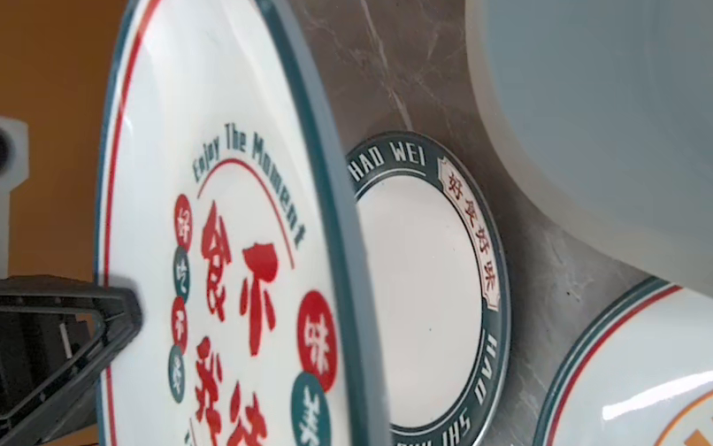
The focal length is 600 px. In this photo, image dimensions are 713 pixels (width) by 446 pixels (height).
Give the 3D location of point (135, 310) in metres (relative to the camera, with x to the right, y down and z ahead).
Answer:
(-0.082, 0.030, 0.224)

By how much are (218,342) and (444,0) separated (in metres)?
0.235

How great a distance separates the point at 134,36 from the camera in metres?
0.194

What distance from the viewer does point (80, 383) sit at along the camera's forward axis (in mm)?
229

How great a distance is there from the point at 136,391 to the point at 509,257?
17.2 cm

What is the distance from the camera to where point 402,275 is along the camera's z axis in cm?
34.7

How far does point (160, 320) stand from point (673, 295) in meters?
0.175

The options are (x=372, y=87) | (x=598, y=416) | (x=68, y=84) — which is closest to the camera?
(x=598, y=416)

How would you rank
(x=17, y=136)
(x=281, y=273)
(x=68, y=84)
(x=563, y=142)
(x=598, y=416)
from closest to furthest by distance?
(x=281, y=273) → (x=563, y=142) → (x=598, y=416) → (x=17, y=136) → (x=68, y=84)

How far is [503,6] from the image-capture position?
0.180 metres

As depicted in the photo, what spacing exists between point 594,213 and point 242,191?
3.45 inches

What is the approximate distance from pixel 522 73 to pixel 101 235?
0.168 meters

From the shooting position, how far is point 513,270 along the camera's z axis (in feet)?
0.933

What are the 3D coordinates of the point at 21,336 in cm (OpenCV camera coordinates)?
(-13.3, 4.2, 24.2)

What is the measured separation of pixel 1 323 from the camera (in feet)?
0.780

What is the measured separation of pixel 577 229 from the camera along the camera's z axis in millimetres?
151

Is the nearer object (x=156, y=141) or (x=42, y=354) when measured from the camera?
(x=156, y=141)

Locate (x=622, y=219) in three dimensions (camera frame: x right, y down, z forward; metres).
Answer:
(0.064, -0.001, 0.141)

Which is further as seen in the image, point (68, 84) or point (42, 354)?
point (68, 84)

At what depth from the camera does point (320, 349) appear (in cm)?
10.5

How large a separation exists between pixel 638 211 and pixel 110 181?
0.181 m

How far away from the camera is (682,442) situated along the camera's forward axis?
211 mm
